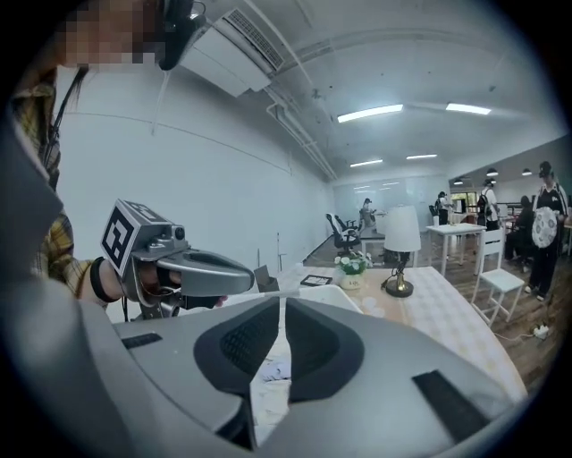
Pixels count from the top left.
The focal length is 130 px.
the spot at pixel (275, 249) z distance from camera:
213 cm
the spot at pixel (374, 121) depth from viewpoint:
260 cm
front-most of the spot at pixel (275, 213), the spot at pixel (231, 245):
the spot at pixel (231, 245)
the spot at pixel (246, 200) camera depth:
167 cm
